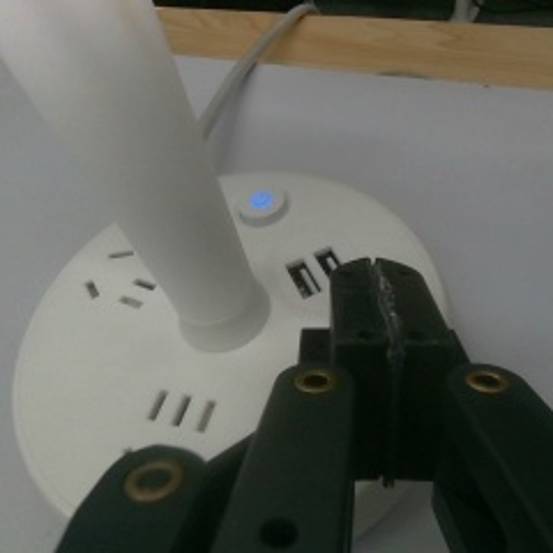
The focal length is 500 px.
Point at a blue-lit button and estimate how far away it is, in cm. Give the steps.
Pixel: (263, 206)
Opposite edges: (238, 207), (286, 207)
Apparent span = 286 - 238 = 48 px
Actual span ≈ 1.5 cm
Distance = focal length · actual span / apparent span = 500 · 1.5 / 48 = 15.6 cm
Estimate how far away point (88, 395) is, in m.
0.12
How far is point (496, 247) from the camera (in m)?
0.17
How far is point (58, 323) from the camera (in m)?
0.14
